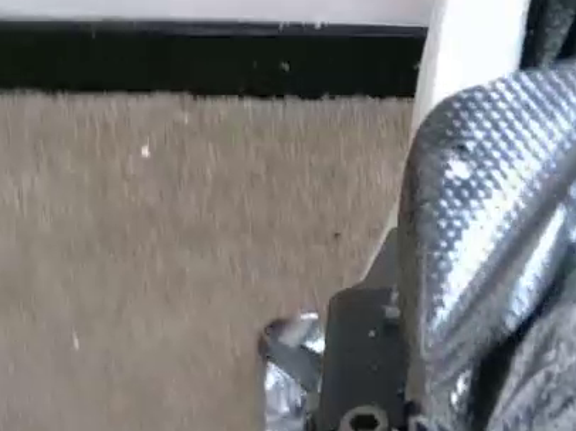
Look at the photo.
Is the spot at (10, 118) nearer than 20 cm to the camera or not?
no
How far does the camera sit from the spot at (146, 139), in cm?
55.7 cm
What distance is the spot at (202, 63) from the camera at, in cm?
56.0 cm
